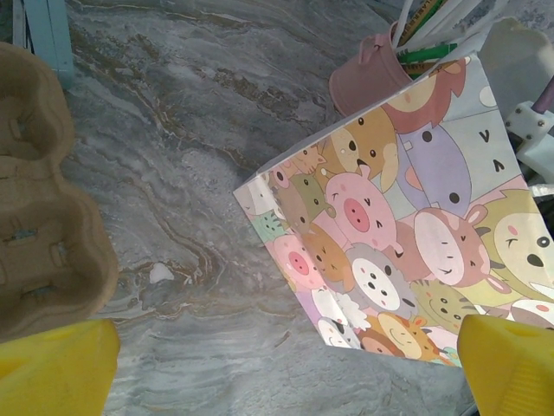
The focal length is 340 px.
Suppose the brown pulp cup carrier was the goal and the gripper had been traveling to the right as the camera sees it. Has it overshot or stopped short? overshot
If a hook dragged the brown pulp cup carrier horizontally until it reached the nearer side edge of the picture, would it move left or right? left
